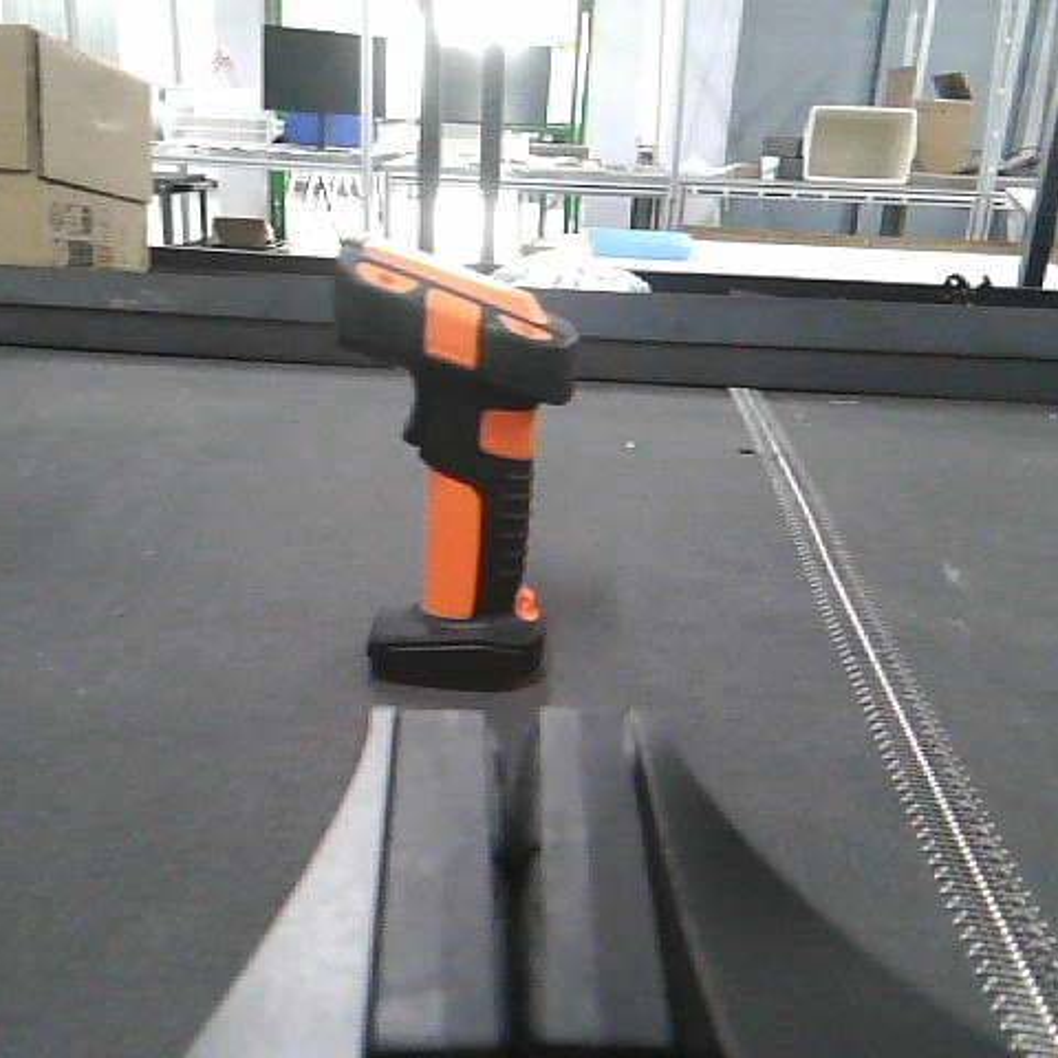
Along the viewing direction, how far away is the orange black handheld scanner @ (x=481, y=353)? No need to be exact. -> Its depth is about 37 cm.
